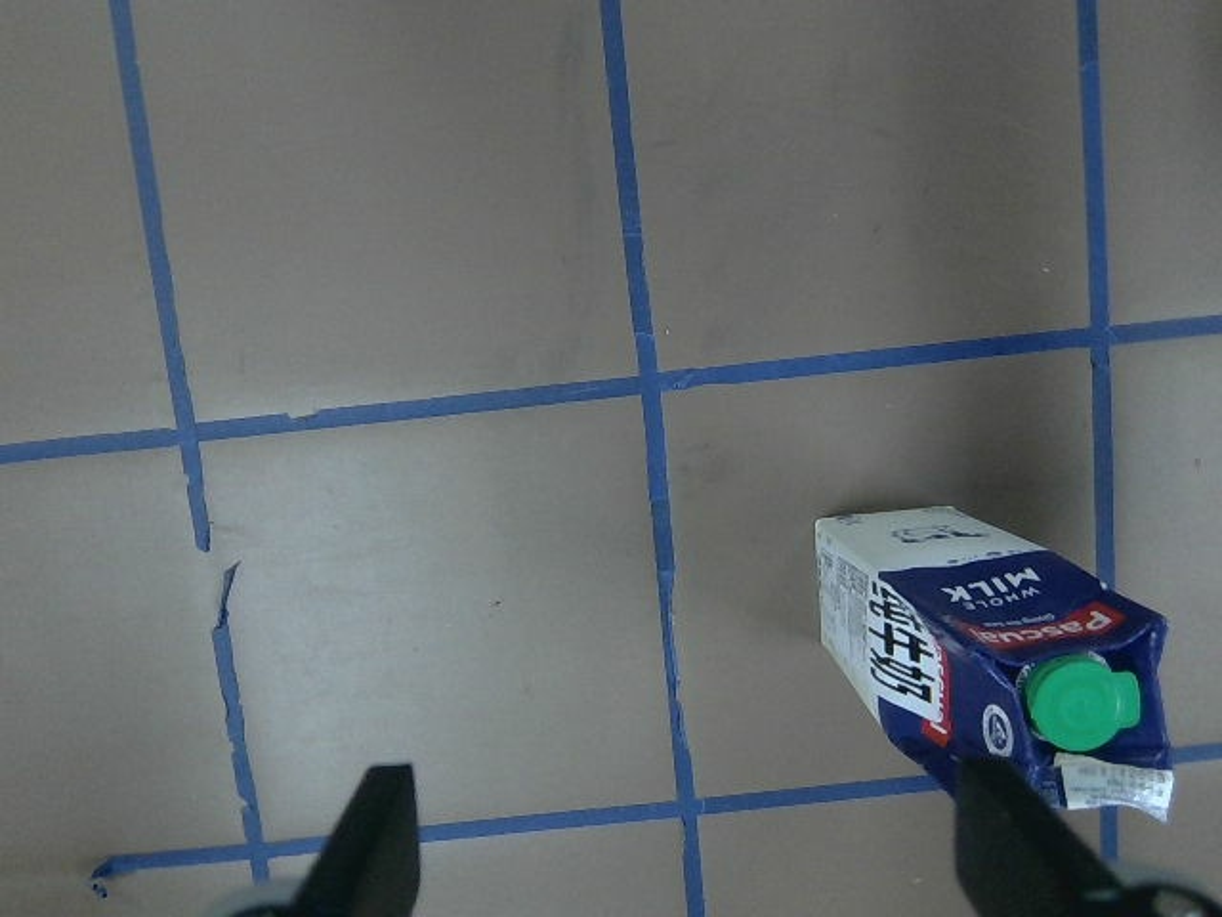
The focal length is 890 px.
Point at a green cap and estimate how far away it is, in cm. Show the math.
Location: (1079, 702)
Opposite edges: (1028, 703), (1140, 703)
Apparent size = 1140 - 1028 = 112 px
True size ~ 3.7 cm
Distance = focal length * true size / apparent size = 890 * 3.7 / 112 = 29.4 cm
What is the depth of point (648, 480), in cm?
47.3
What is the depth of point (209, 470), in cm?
47.0
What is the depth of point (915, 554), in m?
0.382
